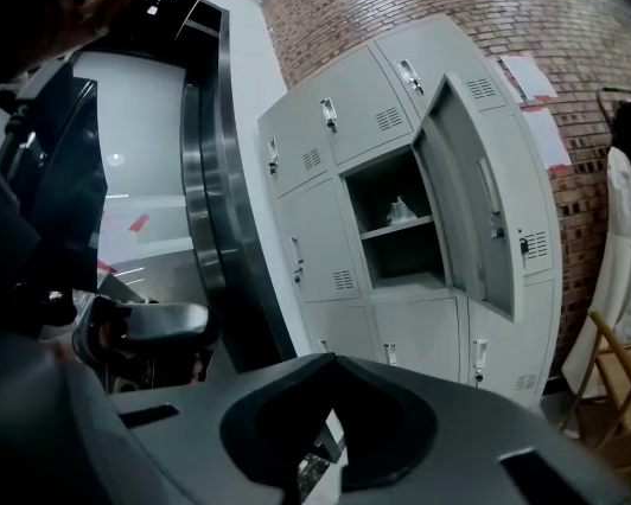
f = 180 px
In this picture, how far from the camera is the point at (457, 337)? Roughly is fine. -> 40 cm.
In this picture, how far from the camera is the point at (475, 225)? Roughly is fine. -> 27 cm.
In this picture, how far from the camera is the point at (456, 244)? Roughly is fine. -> 35 cm.
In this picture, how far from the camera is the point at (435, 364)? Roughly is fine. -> 44 cm.
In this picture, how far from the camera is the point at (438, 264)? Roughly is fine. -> 72 cm.
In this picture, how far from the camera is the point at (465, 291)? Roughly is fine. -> 33 cm.
